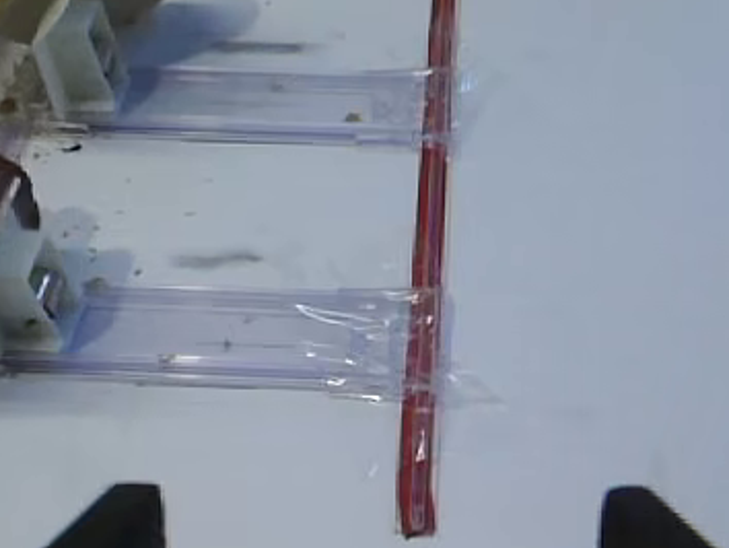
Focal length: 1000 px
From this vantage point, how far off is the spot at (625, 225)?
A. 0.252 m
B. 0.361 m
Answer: B
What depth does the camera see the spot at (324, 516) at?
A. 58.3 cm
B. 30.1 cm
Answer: B
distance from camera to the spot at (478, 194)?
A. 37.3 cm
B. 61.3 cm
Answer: A
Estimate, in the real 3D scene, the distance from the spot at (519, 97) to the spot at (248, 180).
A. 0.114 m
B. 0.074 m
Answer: A
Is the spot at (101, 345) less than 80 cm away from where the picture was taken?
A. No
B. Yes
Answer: B
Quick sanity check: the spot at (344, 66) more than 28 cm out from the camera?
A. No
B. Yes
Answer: B
